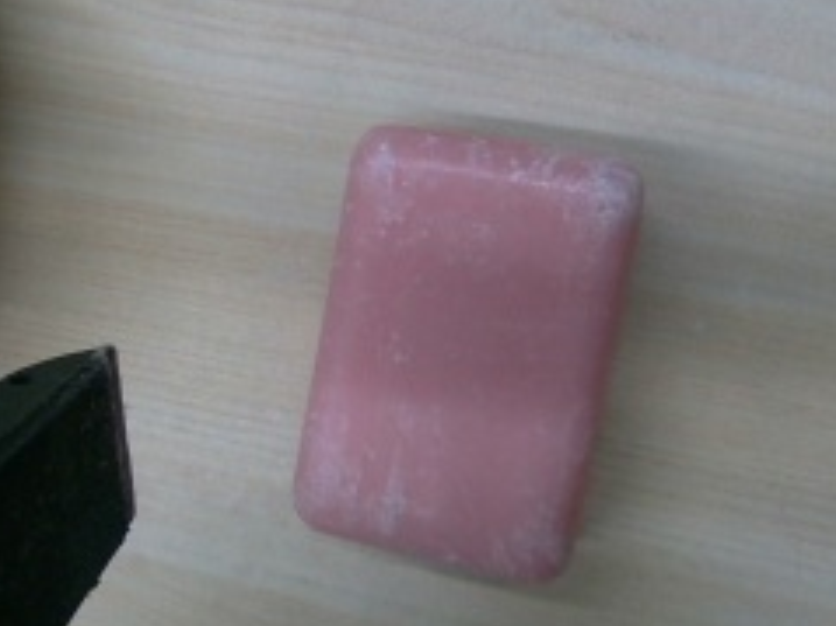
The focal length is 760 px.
Check whether the pink soap bar measures more than 3 inches from side to side. Reply YES or NO. Answer: NO.
I'd like the distance from the camera to the pink soap bar. Answer: 5.2 inches from the camera.
Length of the pink soap bar? Answer: Roughly 2.9 inches.
